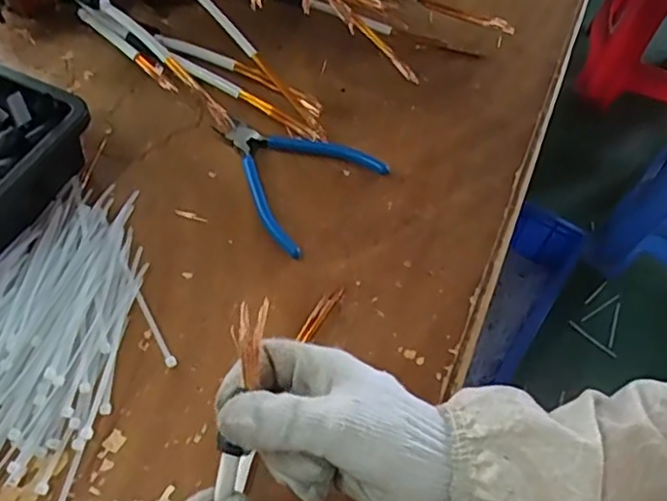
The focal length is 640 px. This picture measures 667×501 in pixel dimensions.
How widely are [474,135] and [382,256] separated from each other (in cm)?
15.9

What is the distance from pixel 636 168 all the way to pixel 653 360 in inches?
20.87

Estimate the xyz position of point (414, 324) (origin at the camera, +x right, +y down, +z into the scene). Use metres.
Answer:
(0.059, 0.054, 0.473)

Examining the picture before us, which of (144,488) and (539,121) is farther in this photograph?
(539,121)

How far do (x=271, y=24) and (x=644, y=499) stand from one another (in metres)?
0.502

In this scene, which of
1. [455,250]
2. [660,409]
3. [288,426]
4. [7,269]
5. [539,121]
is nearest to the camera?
[288,426]

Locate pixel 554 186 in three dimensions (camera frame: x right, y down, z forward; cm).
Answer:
(54.7, -15.9, 159.5)

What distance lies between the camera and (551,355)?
4.232ft

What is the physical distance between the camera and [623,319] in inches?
50.86

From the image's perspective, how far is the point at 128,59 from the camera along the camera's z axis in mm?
586

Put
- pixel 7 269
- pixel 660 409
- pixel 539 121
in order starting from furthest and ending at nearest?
pixel 539 121
pixel 7 269
pixel 660 409

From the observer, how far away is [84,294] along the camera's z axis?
46.4 centimetres

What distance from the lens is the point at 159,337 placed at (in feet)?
1.482

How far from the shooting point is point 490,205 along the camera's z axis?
0.530m

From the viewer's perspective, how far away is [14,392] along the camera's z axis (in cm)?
41.8

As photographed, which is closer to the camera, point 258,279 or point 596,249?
point 258,279

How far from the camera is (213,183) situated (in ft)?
1.732

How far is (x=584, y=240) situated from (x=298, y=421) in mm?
1079

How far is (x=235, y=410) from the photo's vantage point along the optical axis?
0.308m

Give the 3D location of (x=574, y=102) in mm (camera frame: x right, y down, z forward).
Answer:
(552, -340, 1476)

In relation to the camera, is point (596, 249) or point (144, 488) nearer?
point (144, 488)

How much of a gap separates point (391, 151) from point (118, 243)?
234 mm

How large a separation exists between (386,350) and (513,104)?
28.6 cm
